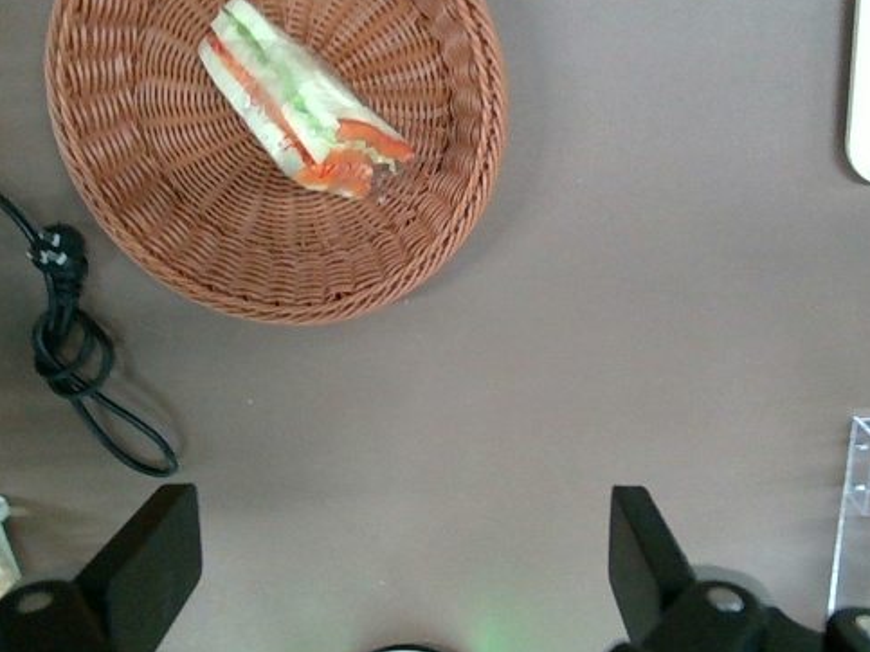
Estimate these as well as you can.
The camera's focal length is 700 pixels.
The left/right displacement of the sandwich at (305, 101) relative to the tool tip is 7.5 cm left.
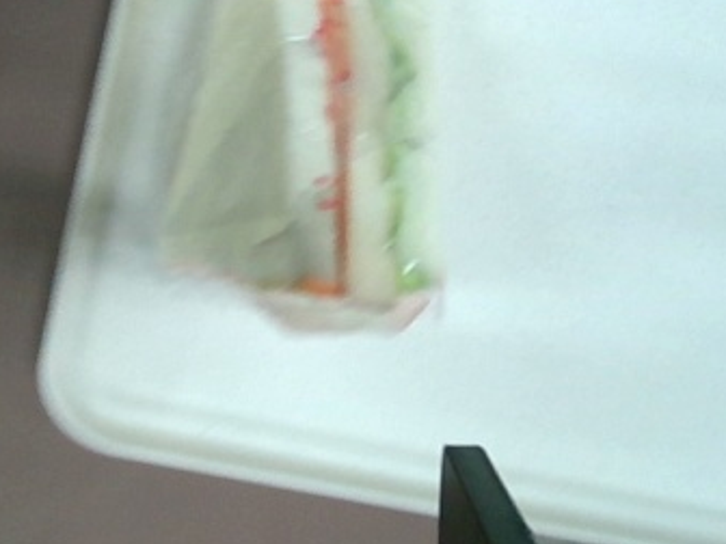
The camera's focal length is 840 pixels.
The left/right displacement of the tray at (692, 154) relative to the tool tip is 16.9 cm right.
